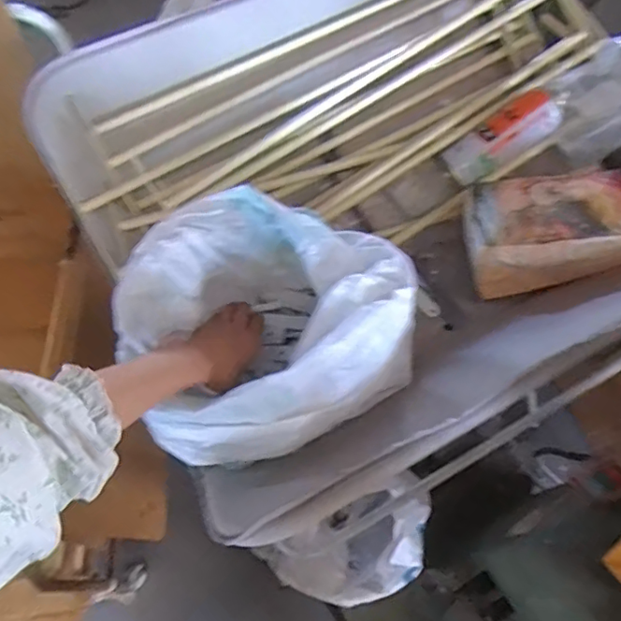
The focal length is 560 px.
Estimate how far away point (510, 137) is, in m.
0.754
